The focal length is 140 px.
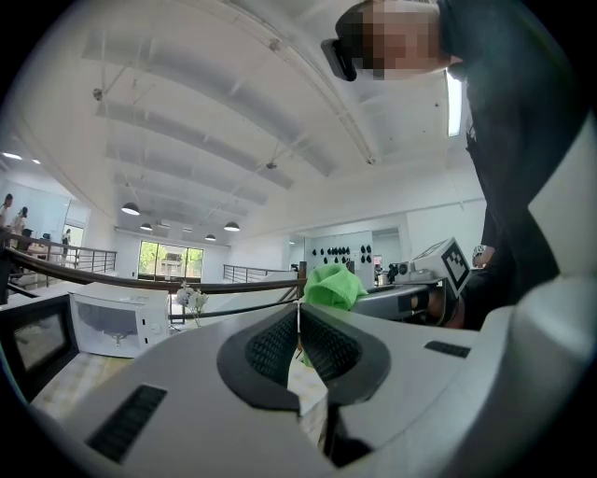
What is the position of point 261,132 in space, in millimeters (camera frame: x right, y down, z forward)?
(-681, -1999, 2308)

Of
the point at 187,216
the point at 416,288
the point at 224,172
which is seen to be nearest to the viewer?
the point at 416,288

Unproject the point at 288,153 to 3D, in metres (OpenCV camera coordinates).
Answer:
(-0.190, -1.840, 2.873)

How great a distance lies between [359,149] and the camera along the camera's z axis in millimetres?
2439

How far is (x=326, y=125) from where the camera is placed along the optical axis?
2174mm

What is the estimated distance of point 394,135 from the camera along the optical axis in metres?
2.042

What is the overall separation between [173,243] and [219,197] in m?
3.020

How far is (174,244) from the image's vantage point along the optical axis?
4.881 meters

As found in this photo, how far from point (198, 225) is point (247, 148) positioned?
4.433 m

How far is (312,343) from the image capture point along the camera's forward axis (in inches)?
3.35

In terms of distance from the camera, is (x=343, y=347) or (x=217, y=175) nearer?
(x=343, y=347)

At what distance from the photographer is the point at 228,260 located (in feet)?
19.998

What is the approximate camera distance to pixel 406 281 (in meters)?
0.184

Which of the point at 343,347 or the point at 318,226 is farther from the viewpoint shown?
the point at 318,226

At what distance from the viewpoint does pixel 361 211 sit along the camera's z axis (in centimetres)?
292.3

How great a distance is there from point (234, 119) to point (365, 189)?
3.045 metres

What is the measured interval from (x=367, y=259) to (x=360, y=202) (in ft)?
7.426
